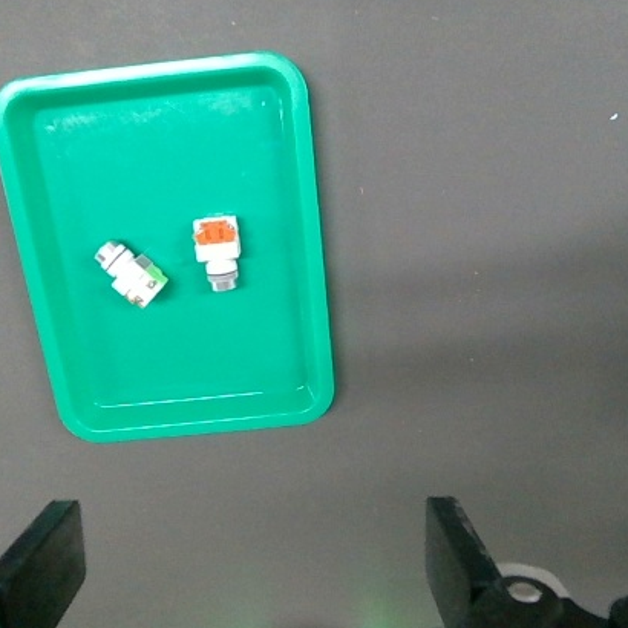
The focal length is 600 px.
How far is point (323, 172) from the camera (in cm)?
52.6
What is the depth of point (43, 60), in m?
0.497
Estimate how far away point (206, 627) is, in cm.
67.3
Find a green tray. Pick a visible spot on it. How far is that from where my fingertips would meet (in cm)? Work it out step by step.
Where the fingertips would meet: at (256, 538), depth ~ 16.4 cm
Green tray: at (167, 385), depth ~ 58.4 cm
Ahead = object depth - fingertip depth = 58.4 - 16.4 = 42.0 cm
Right of the fingertips ~ -11.4 cm
Down from the fingertips ~ 0.7 cm
Total distance = sqrt(ahead**2 + right**2 + down**2) = sqrt(42.0**2 + (-11.4)**2 + 0.7**2) = 43.5 cm
